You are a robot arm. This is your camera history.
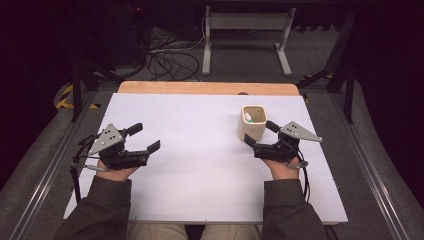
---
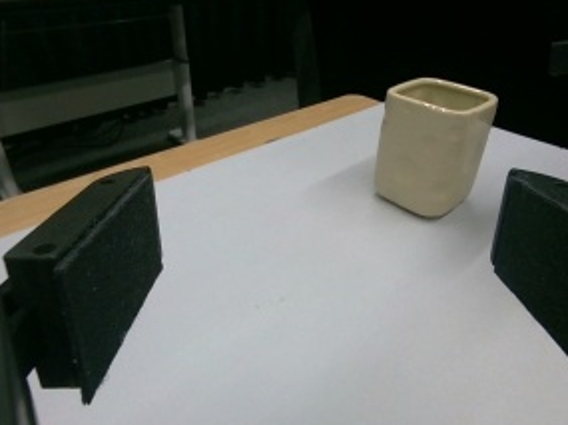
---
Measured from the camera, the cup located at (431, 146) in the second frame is 369 mm away.
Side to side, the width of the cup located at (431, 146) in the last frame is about 94 mm.
